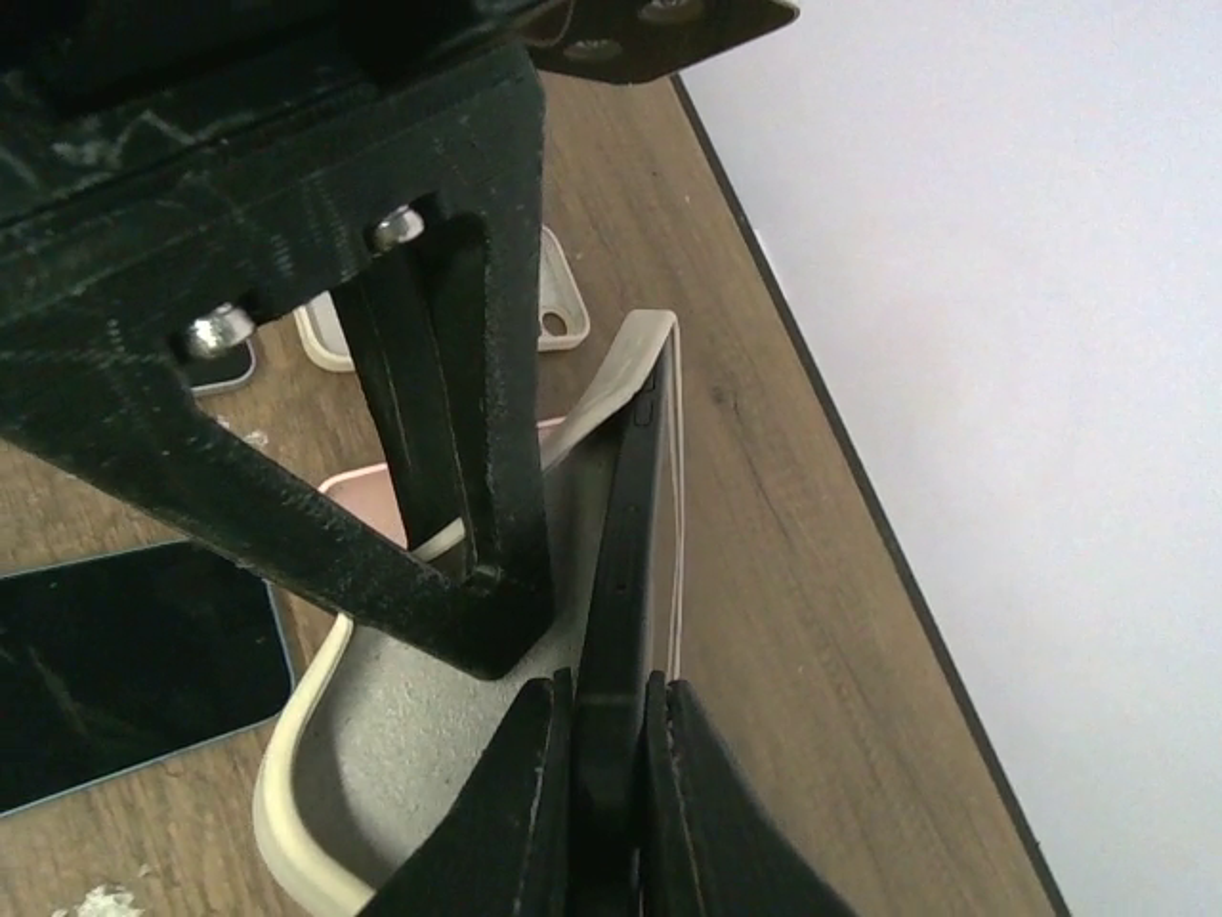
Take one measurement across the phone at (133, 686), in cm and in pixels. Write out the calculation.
Actual size ≈ 7.0 cm
Edges: (107, 556), (149, 760)
Size in pixels = √((149 − 107)² + (760 − 556)²) = 208 px
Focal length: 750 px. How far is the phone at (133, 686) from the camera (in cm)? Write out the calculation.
Distance from the camera = focal length × actual size ÷ size in pixels = 750 × 7.0 ÷ 208 = 25.2 cm
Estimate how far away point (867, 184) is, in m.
0.492
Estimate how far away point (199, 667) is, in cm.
25.5
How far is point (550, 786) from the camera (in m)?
0.067
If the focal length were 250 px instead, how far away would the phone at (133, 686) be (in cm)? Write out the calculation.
Distance from the camera = focal length × actual size ÷ size in pixels = 250 × 7.0 ÷ 208 = 8.4 cm
